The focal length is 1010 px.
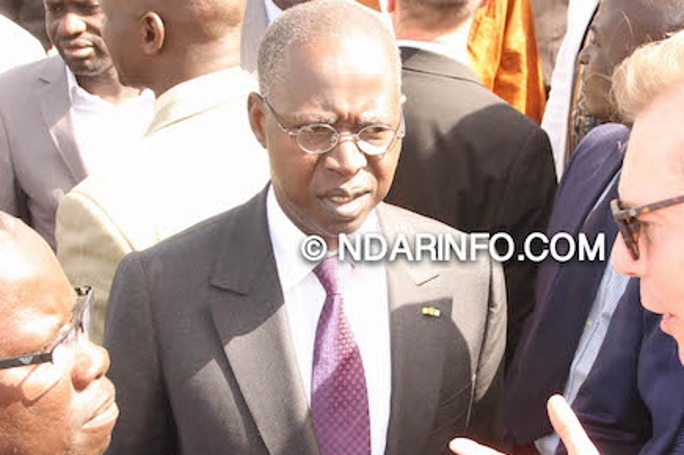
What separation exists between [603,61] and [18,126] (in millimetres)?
2176

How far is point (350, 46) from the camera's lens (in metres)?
2.38

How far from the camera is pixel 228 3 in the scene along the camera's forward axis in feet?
9.91

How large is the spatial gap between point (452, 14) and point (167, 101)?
1.11 meters

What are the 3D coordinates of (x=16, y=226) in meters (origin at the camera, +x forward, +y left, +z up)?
(1.82, 0.56, 0.00)

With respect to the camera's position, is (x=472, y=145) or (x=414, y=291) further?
(x=472, y=145)

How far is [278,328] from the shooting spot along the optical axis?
2.25 meters

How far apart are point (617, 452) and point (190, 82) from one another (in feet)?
5.10

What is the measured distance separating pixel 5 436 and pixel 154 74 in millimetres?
1525

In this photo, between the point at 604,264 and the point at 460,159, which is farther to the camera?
the point at 460,159

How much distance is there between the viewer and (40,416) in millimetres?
1783

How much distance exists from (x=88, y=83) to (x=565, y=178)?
1.99 metres

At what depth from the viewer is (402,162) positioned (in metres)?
3.28

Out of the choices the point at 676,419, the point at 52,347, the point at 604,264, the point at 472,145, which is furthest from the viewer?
the point at 472,145

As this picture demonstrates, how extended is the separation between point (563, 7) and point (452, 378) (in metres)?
3.49

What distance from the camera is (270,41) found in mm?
2476

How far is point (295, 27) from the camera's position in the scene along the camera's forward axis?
7.99ft

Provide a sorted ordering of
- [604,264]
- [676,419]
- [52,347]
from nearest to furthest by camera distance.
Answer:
[52,347] < [676,419] < [604,264]

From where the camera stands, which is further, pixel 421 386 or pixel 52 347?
pixel 421 386

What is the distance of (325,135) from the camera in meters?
2.37

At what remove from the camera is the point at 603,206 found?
2.56 meters

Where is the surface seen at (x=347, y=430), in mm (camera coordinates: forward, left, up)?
(2250, -13, -452)

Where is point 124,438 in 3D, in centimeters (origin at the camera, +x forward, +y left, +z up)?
(226, 47, -46)
